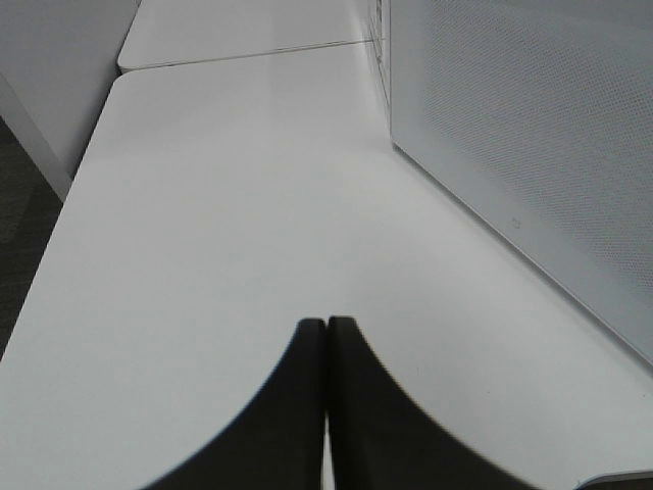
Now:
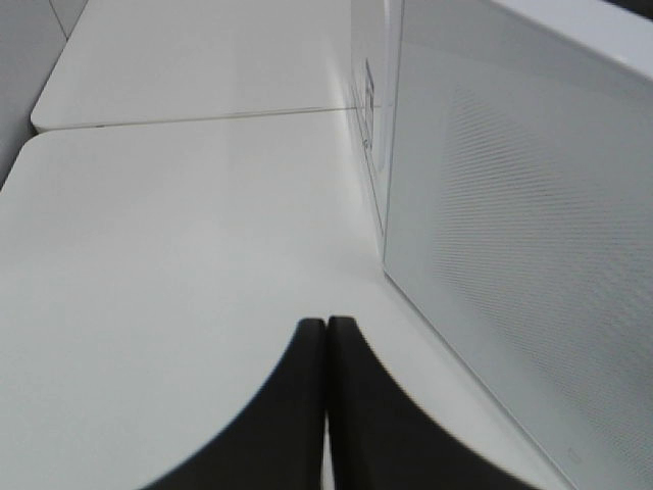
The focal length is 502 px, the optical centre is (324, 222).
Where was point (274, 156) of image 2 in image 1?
[307, 77]
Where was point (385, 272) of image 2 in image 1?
[393, 143]
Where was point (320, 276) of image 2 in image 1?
[344, 150]
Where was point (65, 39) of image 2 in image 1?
[137, 5]
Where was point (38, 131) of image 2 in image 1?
[123, 71]
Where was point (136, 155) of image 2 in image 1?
[200, 82]
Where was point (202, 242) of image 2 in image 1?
[255, 134]
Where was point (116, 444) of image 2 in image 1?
[204, 248]
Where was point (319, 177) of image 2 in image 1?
[343, 88]
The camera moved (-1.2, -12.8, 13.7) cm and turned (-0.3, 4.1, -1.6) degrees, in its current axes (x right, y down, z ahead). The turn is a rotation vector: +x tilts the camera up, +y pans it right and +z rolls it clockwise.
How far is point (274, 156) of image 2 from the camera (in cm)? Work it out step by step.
In image 1: (307, 77)
Lens distortion: small
With the camera's turn undone = (307, 77) rotated by (0.3, -4.1, 1.6) degrees = (275, 73)
Parallax in y = 73 - 156 = -83 px
Pixels from centre = 73 - 222 = -149 px
Depth = (focal length × move down - pixels from centre × move ahead) / parallax = (502 × (-12.8) - (-149) × 13.7) / (-83) = (-6425.6 - (-2041.3)) / (-83) = -4384.3 / (-83) = 52.8 cm
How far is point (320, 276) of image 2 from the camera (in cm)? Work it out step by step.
In image 1: (344, 150)
Lens distortion: small
With the camera's turn undone = (344, 150) rotated by (0.3, -4.1, 1.6) degrees = (310, 147)
Parallax in y = 147 - 276 = -129 px
Pixels from centre = 147 - 222 = -75 px
Depth = (focal length × move down - pixels from centre × move ahead) / parallax = (502 × (-12.8) - (-75) × 13.7) / (-129) = (-6425.6 - (-1027.5)) / (-129) = -5398.1 / (-129) = 41.8 cm
